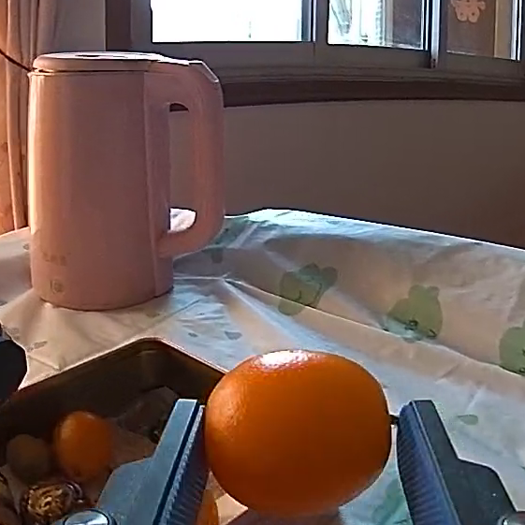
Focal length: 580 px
Q1. Estimate the distance between the camera and the orange at pixel [295, 425]. Measure in centimeters.
A1. Depth: 10.3 centimetres.

Q2. What's the depth to the pink kettle in centimeters?
A2. About 46.5 centimetres.

Q3. Edge to edge, how wide is the orange at pixel [295, 425] in centimeters?
A3. The orange at pixel [295, 425]: about 3.7 centimetres.

